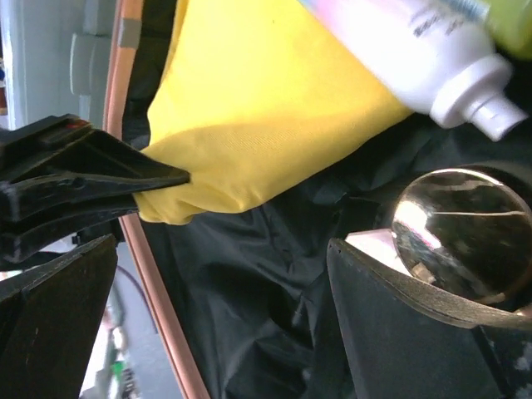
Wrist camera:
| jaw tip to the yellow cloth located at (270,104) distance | 15.7 centimeters |
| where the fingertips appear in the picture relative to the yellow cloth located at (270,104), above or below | below |
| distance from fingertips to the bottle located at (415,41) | 12.8 centimeters |
